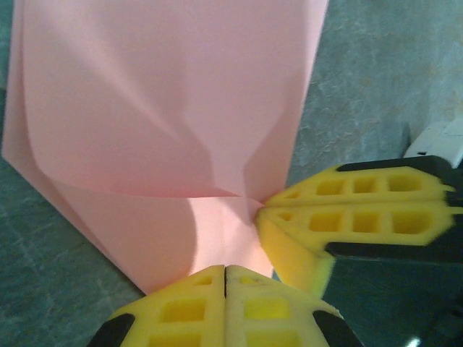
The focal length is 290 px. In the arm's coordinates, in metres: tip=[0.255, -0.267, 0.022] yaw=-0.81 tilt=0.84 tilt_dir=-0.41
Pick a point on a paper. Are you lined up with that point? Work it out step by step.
Paper: pixel (153, 111)
Where the gripper would land if lowered vertically: (206, 267)
Offset right in the image ~ -0.017 m
Offset up in the image ~ 0.055 m
Image right, in the arm's axes = (cos(yaw), sin(yaw)) = (cos(-0.81), sin(-0.81)) = (0.689, -0.724)
Image up, in the arm's axes = (-sin(yaw), cos(yaw)) = (0.724, 0.689)
Move = offset right * image right + offset up * image up = -0.017 * (0.689, -0.724) + 0.055 * (0.724, 0.689) = (0.028, 0.050) m
Target = tip + move = (0.255, -0.267) + (0.028, 0.050) = (0.283, -0.217) m
Distance to move = sqrt(0.028**2 + 0.050**2) = 0.057 m
Lined up (within 0.02 m)? 0.057 >= 0.02, so no
